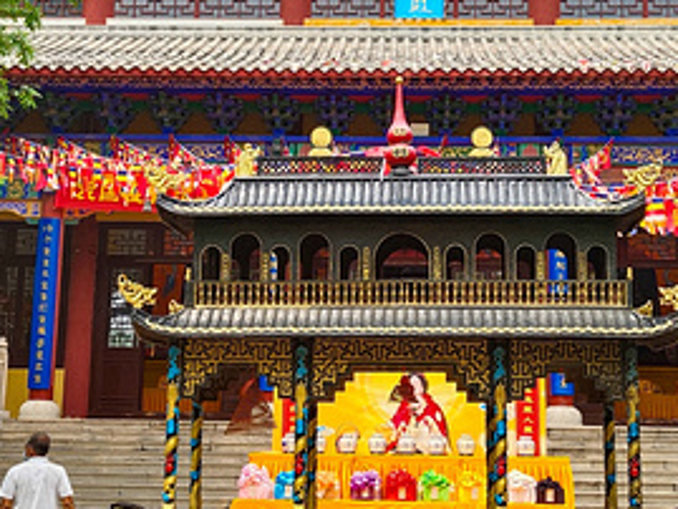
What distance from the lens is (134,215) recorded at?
659 inches

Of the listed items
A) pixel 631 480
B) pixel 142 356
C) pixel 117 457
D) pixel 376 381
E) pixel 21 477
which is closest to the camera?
pixel 631 480

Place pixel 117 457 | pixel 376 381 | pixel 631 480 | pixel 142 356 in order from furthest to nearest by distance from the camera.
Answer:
1. pixel 142 356
2. pixel 117 457
3. pixel 376 381
4. pixel 631 480

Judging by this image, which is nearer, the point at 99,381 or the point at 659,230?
the point at 659,230

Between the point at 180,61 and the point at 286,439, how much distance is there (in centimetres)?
631

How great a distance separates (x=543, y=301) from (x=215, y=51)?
34.6ft

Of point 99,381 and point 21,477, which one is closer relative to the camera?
point 21,477

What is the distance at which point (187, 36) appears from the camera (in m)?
17.0

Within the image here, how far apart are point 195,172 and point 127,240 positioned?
331 centimetres

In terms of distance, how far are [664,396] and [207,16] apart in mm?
9753

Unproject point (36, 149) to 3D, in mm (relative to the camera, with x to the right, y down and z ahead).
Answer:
(-4235, -1473, 14645)

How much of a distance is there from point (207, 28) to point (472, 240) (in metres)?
11.4

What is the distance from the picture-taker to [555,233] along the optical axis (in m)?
6.73

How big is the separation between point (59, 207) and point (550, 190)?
33.8 feet

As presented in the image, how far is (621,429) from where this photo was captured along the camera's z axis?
13926mm

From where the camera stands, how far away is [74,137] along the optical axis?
51.5 ft

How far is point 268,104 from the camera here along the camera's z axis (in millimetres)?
15414

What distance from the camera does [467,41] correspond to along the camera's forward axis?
53.4 feet

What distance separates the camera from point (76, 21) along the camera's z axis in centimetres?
1761

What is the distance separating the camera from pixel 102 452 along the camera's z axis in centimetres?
1345

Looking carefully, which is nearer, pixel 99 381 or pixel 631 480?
pixel 631 480

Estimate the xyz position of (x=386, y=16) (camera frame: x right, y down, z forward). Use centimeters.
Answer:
(81, -398, 1712)

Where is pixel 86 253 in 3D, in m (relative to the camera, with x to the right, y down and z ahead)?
(-3.80, -0.02, 15.76)
